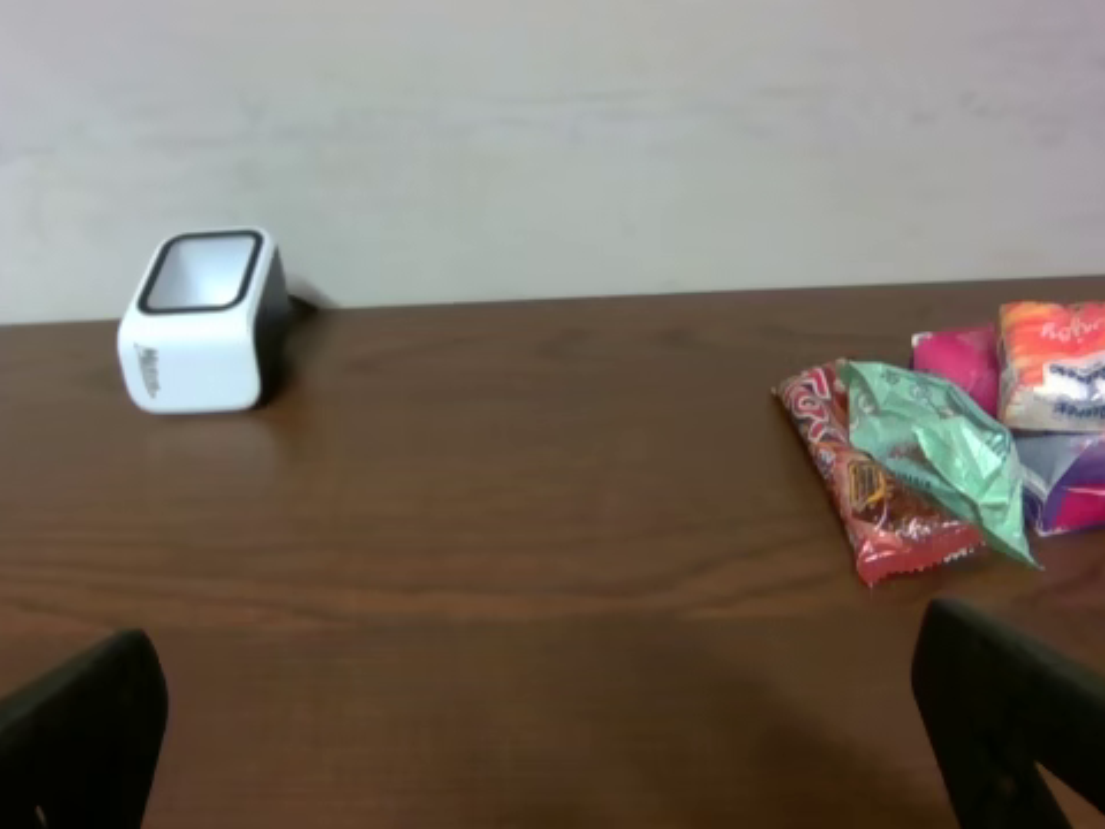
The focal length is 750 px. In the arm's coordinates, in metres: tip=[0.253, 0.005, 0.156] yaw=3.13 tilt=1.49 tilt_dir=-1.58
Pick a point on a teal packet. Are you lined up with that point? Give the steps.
Teal packet: pixel (924, 429)
Where the gripper would land if lowered vertically: below the picture
Offset right in the picture ≈ 0.181 m
Offset up in the picture ≈ 0.234 m
Picture right, in the arm's axes = (cos(yaw), sin(yaw)) = (cos(3.13), sin(3.13)) = (-1.000, 0.012)
Picture up, in the arm's axes = (-sin(yaw), cos(yaw)) = (-0.012, -1.000)
Move = offset right × picture right + offset up × picture up = 0.181 × (-1.000, 0.012) + 0.234 × (-0.012, -1.000) = (-0.184, -0.232) m
New position = tip + move = (0.253, 0.005) + (-0.184, -0.232) = (0.069, -0.227) m
Length of the move = √((-0.184)² + (-0.232)²) = 0.296 m
Lined up (within 0.02 m)? 0.296 ≥ 0.02, so no
